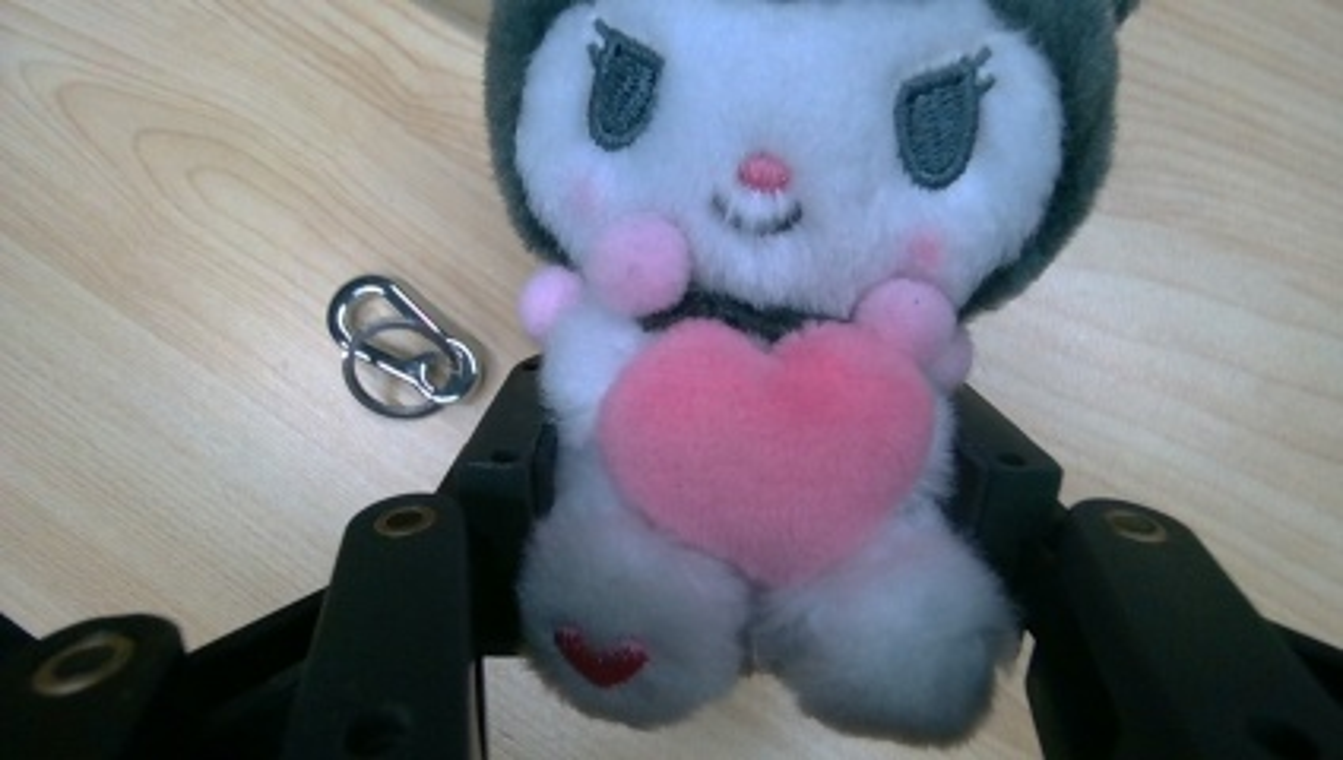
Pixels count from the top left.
In this photo, the way the silver carabiner at <407, 368> must go, left or right, to reach the pink heart at <768, 441> is right.
Vertical direction in the photo, the silver carabiner at <407, 368> to the plush toy at <799, 169>: up.
From the camera's view, relative to the silver carabiner at <407, 368>, the plush toy at <799, 169> is on the right.
the depth move for the silver carabiner at <407, 368> to reach the pink heart at <768, 441>, relative to the camera, is closer
The vertical direction in the picture that takes the pink heart at <768, 441> to the plush toy at <799, 169> is up.
Pushing the plush toy at <799, 169> to the silver carabiner at <407, 368> moves it, in depth from the camera, farther
